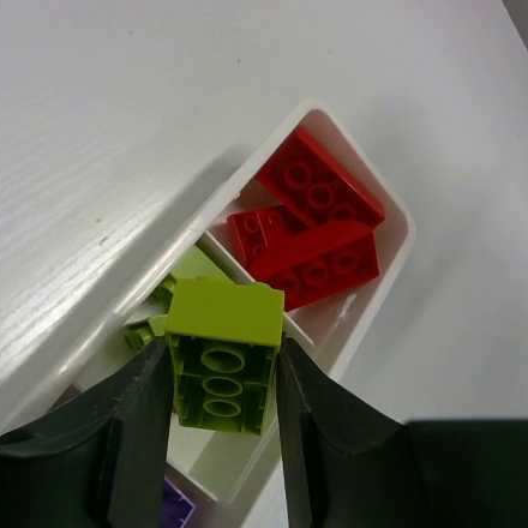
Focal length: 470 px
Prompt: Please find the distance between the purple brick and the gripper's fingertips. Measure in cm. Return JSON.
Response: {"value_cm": 8.7}

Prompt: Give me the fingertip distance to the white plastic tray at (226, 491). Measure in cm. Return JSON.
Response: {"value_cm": 9.0}

